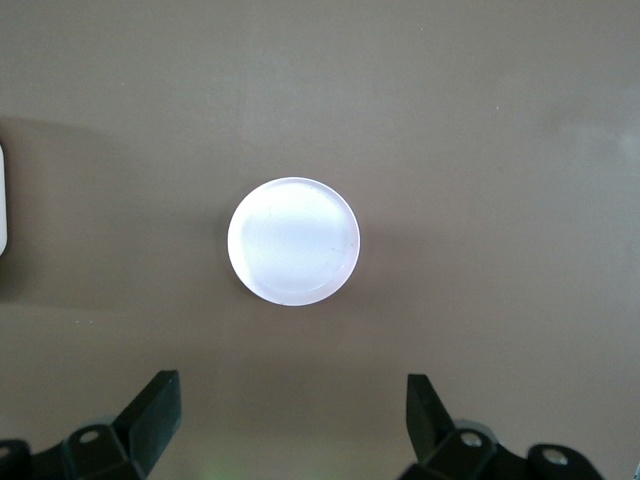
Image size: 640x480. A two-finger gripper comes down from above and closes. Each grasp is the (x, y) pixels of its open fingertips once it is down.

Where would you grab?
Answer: [[310, 272], [327, 309]]

